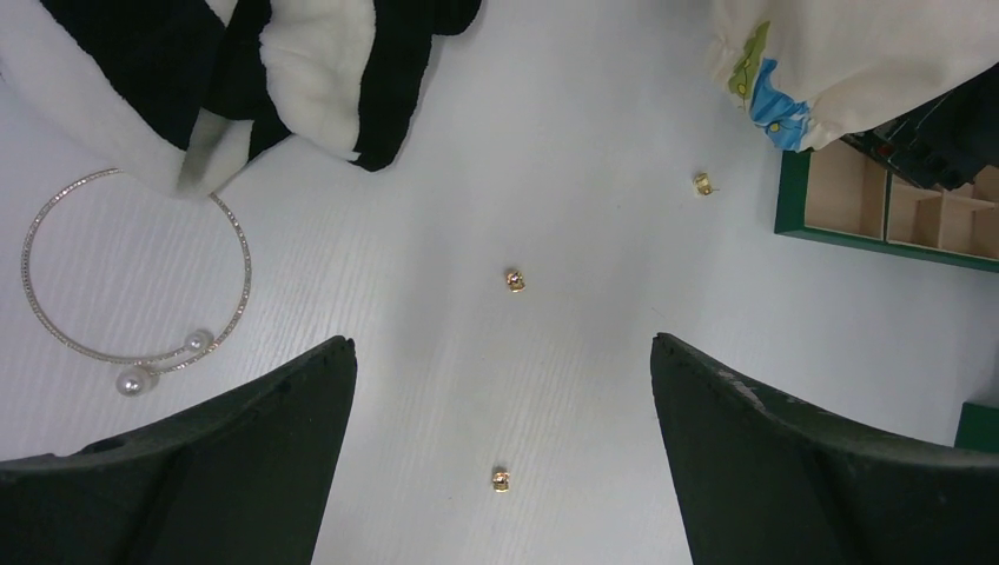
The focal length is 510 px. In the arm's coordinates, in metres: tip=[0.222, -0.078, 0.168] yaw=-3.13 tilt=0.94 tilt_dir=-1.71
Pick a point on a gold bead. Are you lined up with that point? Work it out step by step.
Gold bead: pixel (501, 477)
Where the gripper would land if lowered vertically: (451, 326)
Offset right in the picture: about 0.030 m
Offset up in the picture: about -0.091 m
Picture right, in the arm's axes = (cos(yaw), sin(yaw)) = (cos(-3.13), sin(-3.13)) = (-1.000, -0.012)
Picture up, in the arm's axes = (-sin(yaw), cos(yaw)) = (0.012, -1.000)
Move = offset right * picture right + offset up * picture up = 0.030 * (-1.000, -0.012) + (-0.091) * (0.012, -1.000) = (-0.031, 0.091) m
Goal = tip + move = (0.222, -0.078) + (-0.031, 0.091) = (0.191, 0.013) m
Length of the move = sqrt((-0.031)^2 + 0.091^2) = 0.096 m
Lined up (within 0.02 m)? 0.096 >= 0.02, so no
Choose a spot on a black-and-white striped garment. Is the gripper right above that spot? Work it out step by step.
Black-and-white striped garment: pixel (178, 82)
Where the gripper would land if lowered vertically: (451, 326)
Offset right in the picture: about -0.129 m
Offset up in the picture: about 0.114 m
Picture right, in the arm's axes = (cos(yaw), sin(yaw)) = (cos(-3.13), sin(-3.13)) = (-1.000, -0.012)
Picture up, in the arm's axes = (-sin(yaw), cos(yaw)) = (0.012, -1.000)
Move = offset right * picture right + offset up * picture up = -0.129 * (-1.000, -0.012) + 0.114 * (0.012, -1.000) = (0.130, -0.112) m
Goal = tip + move = (0.222, -0.078) + (0.130, -0.112) = (0.352, -0.190) m
Length of the move = sqrt(0.130^2 + (-0.112)^2) = 0.172 m
Lined up (within 0.02 m)? 0.172 >= 0.02, so no
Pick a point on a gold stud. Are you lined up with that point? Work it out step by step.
Gold stud: pixel (515, 279)
Where the gripper would land if lowered vertically: (451, 326)
Offset right in the picture: about 0.038 m
Offset up in the picture: about 0.029 m
Picture right, in the arm's axes = (cos(yaw), sin(yaw)) = (cos(-3.13), sin(-3.13)) = (-1.000, -0.012)
Picture up, in the arm's axes = (-sin(yaw), cos(yaw)) = (0.012, -1.000)
Move = offset right * picture right + offset up * picture up = 0.038 * (-1.000, -0.012) + 0.029 * (0.012, -1.000) = (-0.038, -0.029) m
Goal = tip + move = (0.222, -0.078) + (-0.038, -0.029) = (0.184, -0.107) m
Length of the move = sqrt((-0.038)^2 + (-0.029)^2) = 0.048 m
Lined up (within 0.02 m)? 0.048 >= 0.02, so no
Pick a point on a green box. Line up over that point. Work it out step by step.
Green box: pixel (851, 206)
Where the gripper would land if lowered vertically: (451, 326)
Offset right in the picture: about 0.270 m
Offset up in the picture: about 0.078 m
Picture right, in the arm's axes = (cos(yaw), sin(yaw)) = (cos(-3.13), sin(-3.13)) = (-1.000, -0.012)
Picture up, in the arm's axes = (-sin(yaw), cos(yaw)) = (0.012, -1.000)
Move = offset right * picture right + offset up * picture up = 0.270 * (-1.000, -0.012) + 0.078 * (0.012, -1.000) = (-0.269, -0.081) m
Goal = tip + move = (0.222, -0.078) + (-0.269, -0.081) = (-0.047, -0.159) m
Length of the move = sqrt((-0.269)^2 + (-0.081)^2) = 0.281 m
Lined up already (within 0.02 m)? 0.281 >= 0.02, so no
